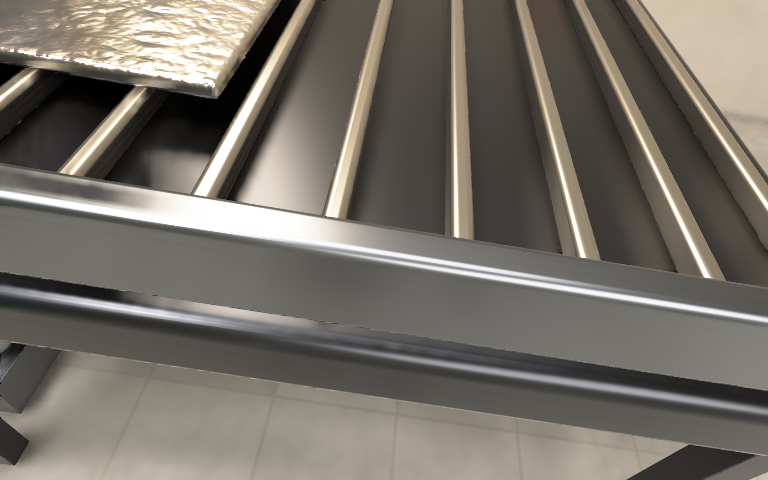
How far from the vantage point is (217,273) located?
1.178 ft

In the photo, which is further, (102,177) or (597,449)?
(597,449)

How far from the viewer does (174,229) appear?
0.33 meters

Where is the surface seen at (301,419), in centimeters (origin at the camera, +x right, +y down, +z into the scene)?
(-19.4, 42.1, 109.5)

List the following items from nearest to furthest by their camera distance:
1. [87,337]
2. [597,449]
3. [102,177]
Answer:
1. [87,337]
2. [102,177]
3. [597,449]

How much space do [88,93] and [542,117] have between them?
2.114ft

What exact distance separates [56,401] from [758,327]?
50.05 inches

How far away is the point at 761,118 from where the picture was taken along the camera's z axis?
7.855 ft

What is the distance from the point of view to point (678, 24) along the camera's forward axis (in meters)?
2.10

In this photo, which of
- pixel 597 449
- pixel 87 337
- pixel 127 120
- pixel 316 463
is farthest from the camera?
pixel 597 449

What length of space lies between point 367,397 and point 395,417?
0.08 m

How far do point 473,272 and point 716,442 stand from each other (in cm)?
38.1

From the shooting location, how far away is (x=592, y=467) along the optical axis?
43.69 inches

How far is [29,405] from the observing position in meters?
1.04

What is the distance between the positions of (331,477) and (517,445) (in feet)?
1.47

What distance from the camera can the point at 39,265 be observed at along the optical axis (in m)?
0.37

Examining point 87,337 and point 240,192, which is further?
point 240,192

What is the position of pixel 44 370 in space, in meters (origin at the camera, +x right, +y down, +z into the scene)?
(-0.784, 0.301, 1.078)

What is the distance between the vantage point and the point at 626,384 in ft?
1.48

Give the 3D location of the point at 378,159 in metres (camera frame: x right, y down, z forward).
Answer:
(-0.007, -0.108, 0.628)

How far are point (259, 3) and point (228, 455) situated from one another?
906 millimetres

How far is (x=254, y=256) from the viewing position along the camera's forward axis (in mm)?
339

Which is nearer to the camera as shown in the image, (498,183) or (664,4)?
(498,183)
